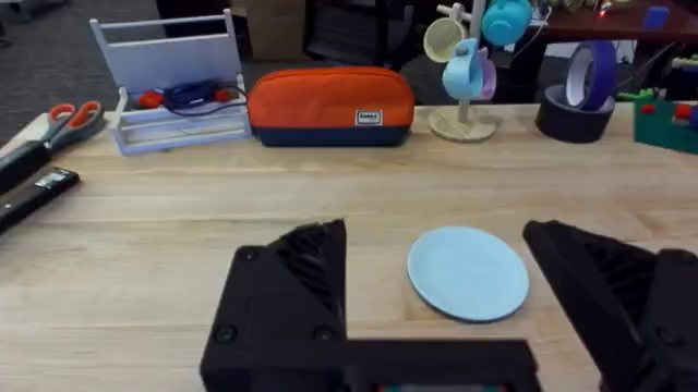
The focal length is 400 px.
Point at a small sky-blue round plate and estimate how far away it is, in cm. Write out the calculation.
Position in the image: (469, 271)
Edge pixels: (407, 274), (528, 274)
Size in the image = 528 − 407 = 121 px
Physical size ≈ 11.6 cm
Depth = focal length × physical size ÷ size in the image = 400 × 11.6 ÷ 121 = 38.3 cm
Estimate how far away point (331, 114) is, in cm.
54.4
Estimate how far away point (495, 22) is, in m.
0.482
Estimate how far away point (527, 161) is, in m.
0.535
